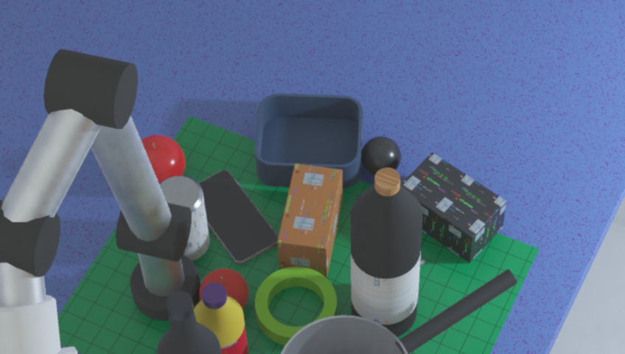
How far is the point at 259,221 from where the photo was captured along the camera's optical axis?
2.141m

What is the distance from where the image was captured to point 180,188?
2038mm

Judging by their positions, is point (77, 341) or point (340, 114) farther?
point (340, 114)

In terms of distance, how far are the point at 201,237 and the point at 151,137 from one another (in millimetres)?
172

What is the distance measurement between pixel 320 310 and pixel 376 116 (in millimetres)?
335

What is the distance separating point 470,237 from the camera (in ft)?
6.735

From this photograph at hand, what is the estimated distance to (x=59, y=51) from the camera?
5.240 feet

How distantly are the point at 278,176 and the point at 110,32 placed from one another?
394mm

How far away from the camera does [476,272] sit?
2.095m

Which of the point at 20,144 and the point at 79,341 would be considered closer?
the point at 79,341

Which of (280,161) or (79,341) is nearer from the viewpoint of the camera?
(79,341)

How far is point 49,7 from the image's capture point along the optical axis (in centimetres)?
238.9

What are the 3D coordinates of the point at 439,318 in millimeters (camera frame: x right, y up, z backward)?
(160, -177, -1935)

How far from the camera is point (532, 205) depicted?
215.6 cm

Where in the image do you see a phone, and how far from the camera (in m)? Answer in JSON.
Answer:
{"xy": [236, 218], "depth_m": 2.145}

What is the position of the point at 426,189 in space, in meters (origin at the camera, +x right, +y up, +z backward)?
(0.155, -0.018, -2.094)

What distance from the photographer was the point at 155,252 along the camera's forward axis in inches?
76.19

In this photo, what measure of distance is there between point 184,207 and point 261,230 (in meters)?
0.212
